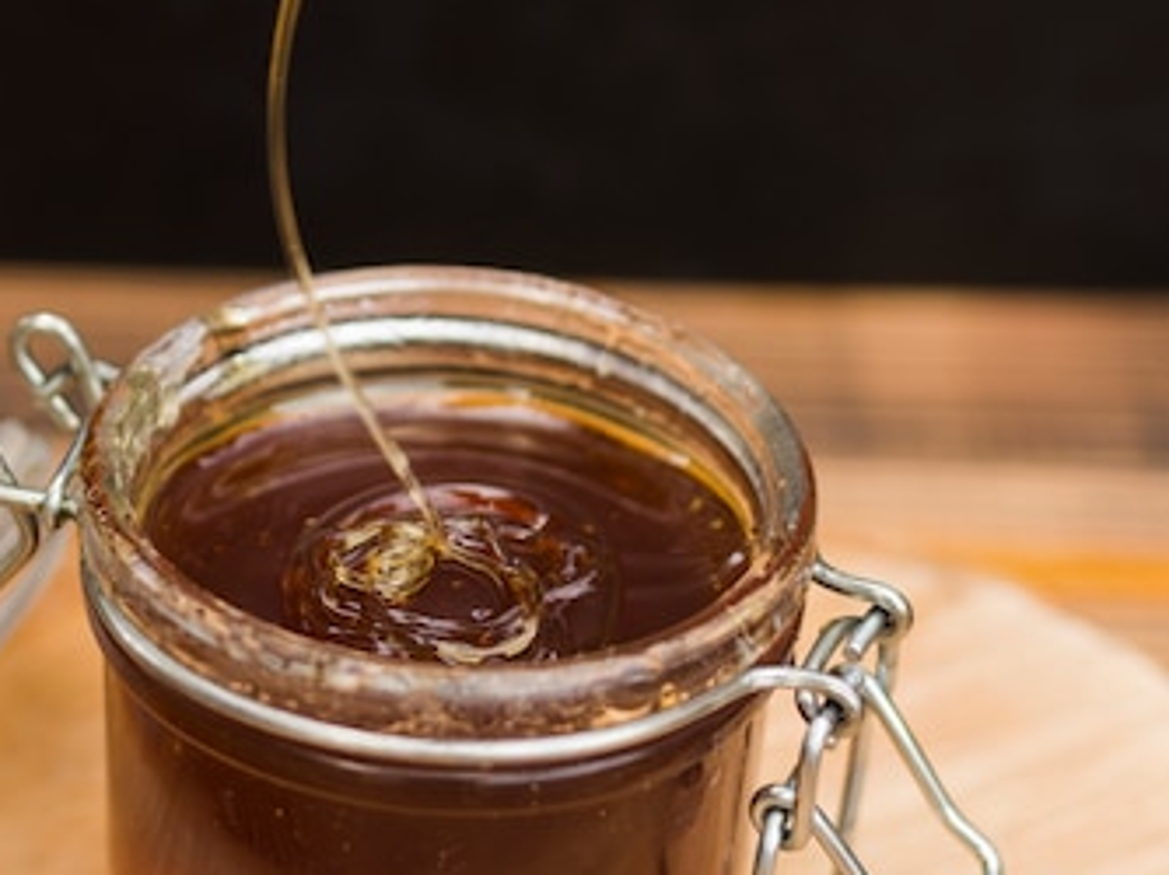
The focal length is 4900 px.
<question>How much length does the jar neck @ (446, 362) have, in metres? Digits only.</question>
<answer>0.081</answer>
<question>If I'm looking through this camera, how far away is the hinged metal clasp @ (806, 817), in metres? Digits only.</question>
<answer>0.528</answer>
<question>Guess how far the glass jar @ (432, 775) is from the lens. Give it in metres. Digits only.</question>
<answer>0.506</answer>
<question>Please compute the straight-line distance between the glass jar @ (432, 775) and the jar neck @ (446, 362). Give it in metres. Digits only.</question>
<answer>0.085</answer>
